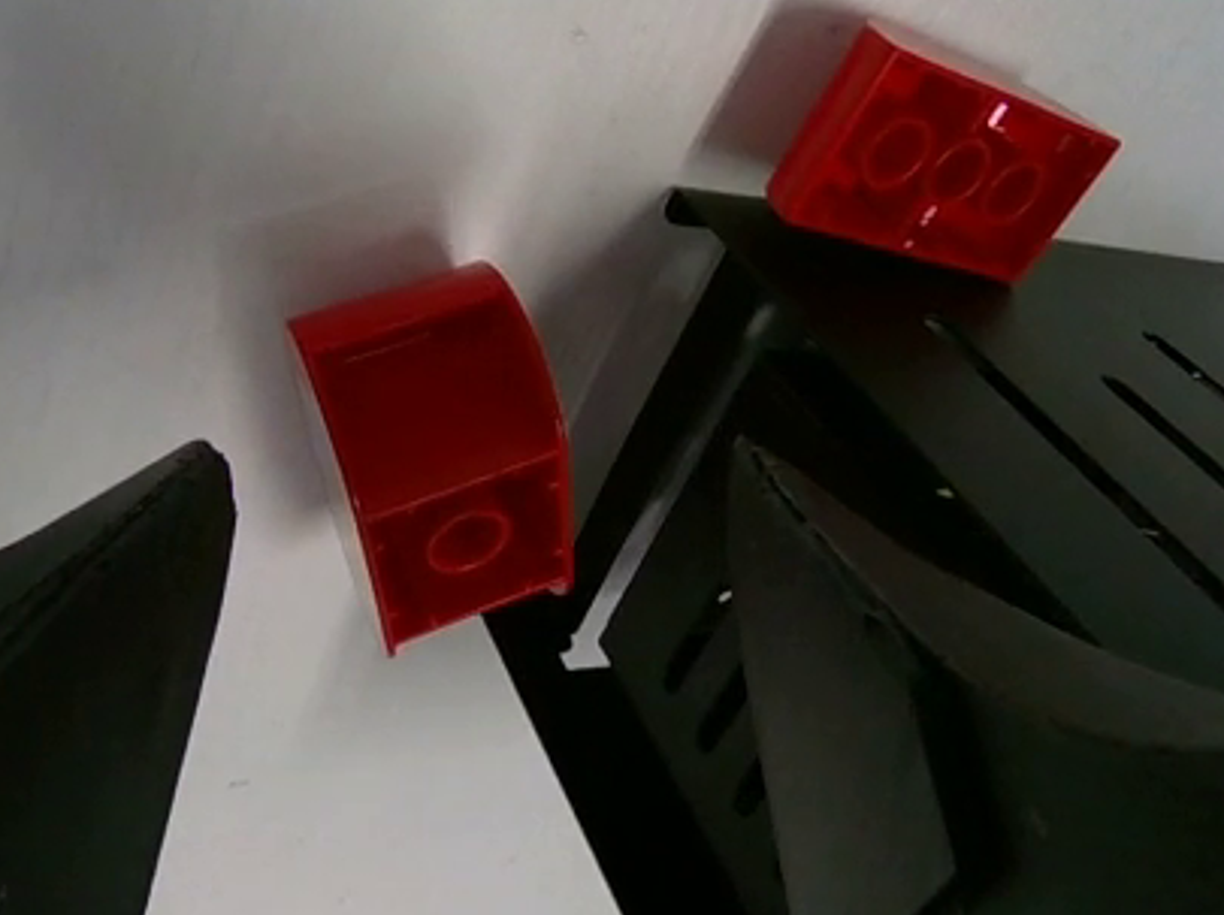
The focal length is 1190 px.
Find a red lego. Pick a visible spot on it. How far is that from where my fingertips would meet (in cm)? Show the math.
Where the fingertips would meet: pixel (476, 466), depth ≈ 14.9 cm
Red lego: pixel (938, 164), depth ≈ 19.5 cm
Forward = object depth - fingertip depth = 19.5 - 14.9 = 4.6 cm
Right of the fingertips ≈ 7.4 cm
Down from the fingertips ≈ -4.5 cm
Straight-line distance = √(forward² + right² + down²) = √(4.6² + 7.4² + (-4.5)²) = 9.8 cm
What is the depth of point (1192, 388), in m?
0.212
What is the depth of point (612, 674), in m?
0.238
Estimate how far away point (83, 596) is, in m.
0.100
